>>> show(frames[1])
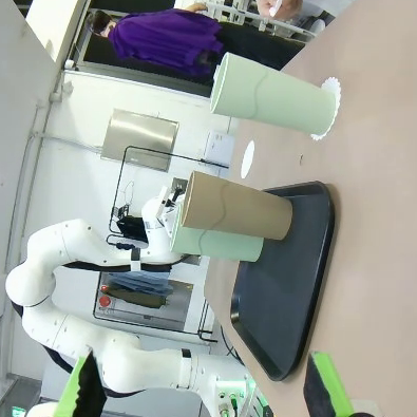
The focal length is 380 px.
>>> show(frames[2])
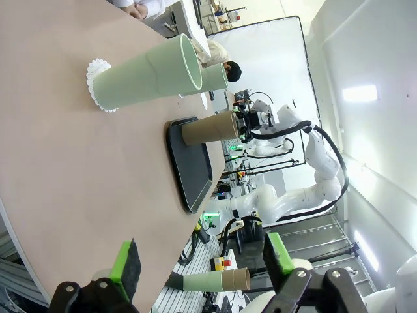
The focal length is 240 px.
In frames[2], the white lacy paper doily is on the left.
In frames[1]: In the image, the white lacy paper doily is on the right.
